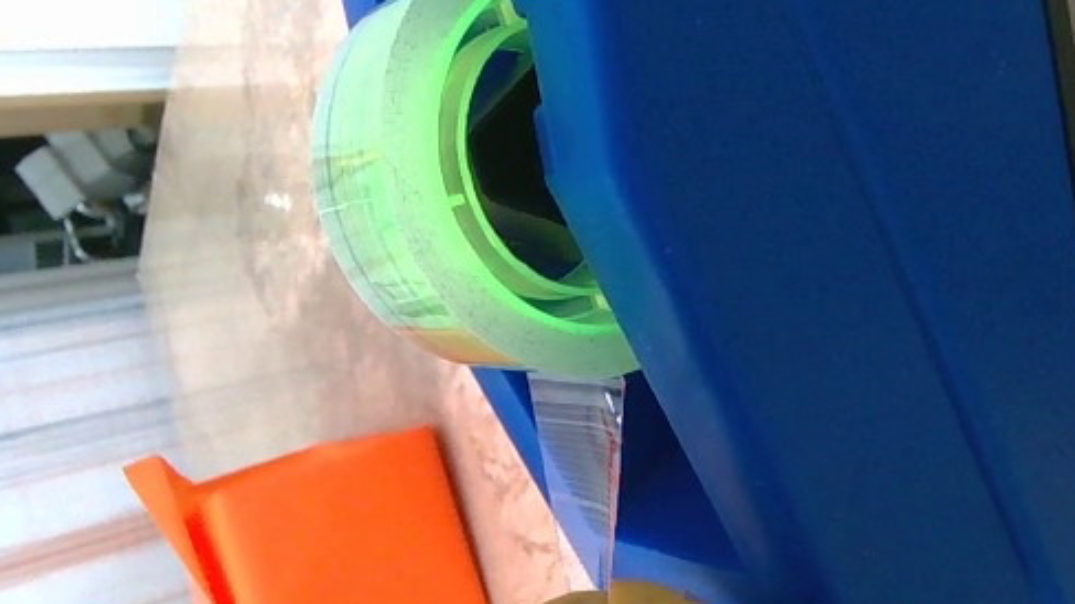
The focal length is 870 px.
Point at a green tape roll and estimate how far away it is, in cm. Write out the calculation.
Position in the image: (435, 252)
Endpoints: (384, 4), (502, 364)
Apparent span = √((502 − 384)² + (364 − 4)²) = 379 px
Real span ≈ 3.5 cm
Depth = focal length × real span ÷ apparent span = 870 × 3.5 ÷ 379 = 8.0 cm
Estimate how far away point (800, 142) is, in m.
0.08
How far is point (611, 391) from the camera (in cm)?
9.2
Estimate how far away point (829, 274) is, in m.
0.08
